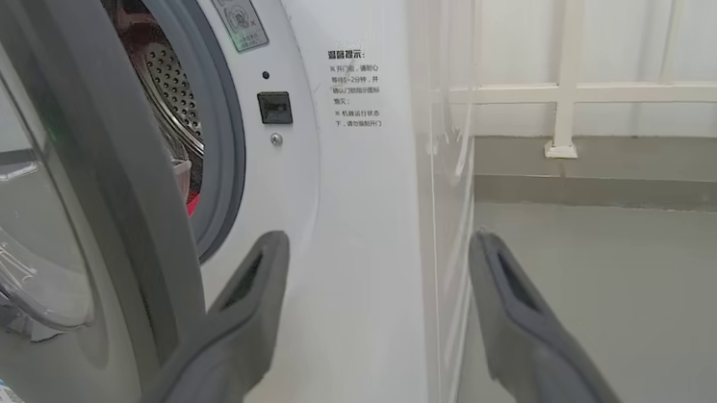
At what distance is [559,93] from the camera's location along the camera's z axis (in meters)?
1.15

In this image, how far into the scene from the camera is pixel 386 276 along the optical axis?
339 millimetres

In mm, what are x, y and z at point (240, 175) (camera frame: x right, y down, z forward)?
(-91, -20, 357)

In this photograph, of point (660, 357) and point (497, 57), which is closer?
point (660, 357)

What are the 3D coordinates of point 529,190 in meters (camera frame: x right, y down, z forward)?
(0.409, -0.026, 1.129)

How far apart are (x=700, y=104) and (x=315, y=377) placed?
4.038ft

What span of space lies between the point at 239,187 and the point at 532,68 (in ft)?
3.43

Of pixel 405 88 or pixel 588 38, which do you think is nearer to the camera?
pixel 405 88

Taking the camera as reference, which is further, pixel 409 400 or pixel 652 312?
pixel 652 312

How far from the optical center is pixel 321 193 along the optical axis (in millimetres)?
322

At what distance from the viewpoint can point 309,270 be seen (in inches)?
14.02

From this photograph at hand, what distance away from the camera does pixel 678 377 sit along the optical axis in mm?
650

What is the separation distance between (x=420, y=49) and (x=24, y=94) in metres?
0.20

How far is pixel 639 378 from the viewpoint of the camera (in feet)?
2.16

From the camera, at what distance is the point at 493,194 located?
45.85 inches

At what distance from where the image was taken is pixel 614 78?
1.16 meters

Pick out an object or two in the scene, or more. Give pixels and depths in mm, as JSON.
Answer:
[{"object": "white washing machine", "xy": [345, 113], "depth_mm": 289}, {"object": "white railing", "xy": [711, 92], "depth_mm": 1044}]

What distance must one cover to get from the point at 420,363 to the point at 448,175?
0.16m
